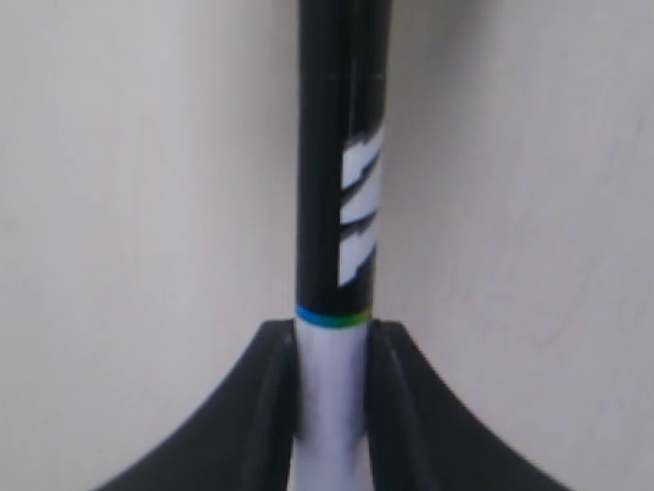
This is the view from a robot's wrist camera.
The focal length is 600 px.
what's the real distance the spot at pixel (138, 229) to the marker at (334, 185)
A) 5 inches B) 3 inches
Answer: A
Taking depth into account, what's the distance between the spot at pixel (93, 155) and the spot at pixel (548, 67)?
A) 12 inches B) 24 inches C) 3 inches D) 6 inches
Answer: D
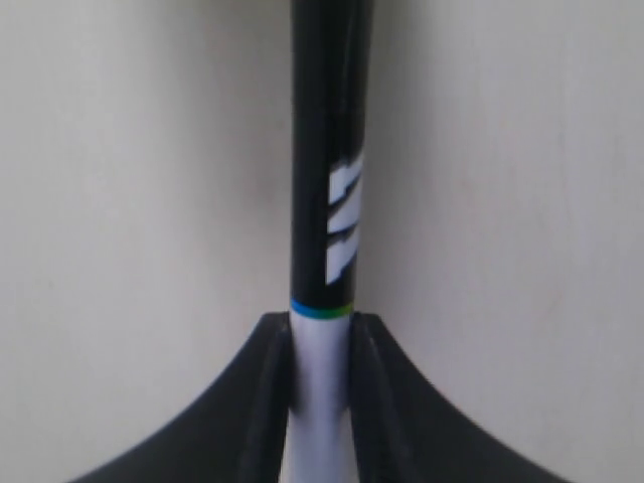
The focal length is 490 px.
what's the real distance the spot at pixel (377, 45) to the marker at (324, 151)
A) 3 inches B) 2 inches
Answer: B
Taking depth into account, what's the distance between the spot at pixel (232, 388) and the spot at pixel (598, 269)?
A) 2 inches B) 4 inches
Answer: B
